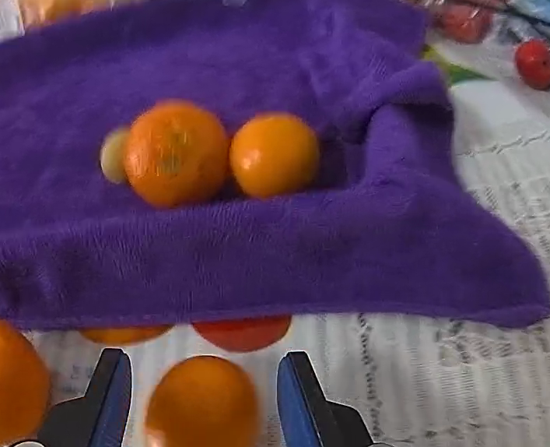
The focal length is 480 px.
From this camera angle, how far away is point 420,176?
0.472 ft

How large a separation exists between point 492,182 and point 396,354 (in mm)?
93

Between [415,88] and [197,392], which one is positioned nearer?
[197,392]

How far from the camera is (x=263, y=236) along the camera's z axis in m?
0.144

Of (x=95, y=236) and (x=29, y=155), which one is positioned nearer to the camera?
(x=95, y=236)

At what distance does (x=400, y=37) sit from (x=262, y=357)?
193 millimetres

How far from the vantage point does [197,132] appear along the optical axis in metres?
0.177

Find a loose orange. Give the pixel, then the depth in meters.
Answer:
[201,417], 0.114 meters

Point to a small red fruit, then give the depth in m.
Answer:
[536,65], 0.230 m

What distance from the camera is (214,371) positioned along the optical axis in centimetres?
12.4

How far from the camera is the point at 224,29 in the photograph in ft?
0.943

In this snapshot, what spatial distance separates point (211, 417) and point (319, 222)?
0.208ft

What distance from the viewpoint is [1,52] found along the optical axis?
0.947 feet

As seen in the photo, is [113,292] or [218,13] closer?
[113,292]

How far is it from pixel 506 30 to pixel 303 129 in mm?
182

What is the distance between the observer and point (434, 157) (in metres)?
0.170

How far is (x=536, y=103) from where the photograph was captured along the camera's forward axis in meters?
0.228

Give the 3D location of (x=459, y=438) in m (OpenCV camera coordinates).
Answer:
(0.058, 0.063, 0.127)

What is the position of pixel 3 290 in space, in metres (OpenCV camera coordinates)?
(-0.099, 0.025, 0.155)
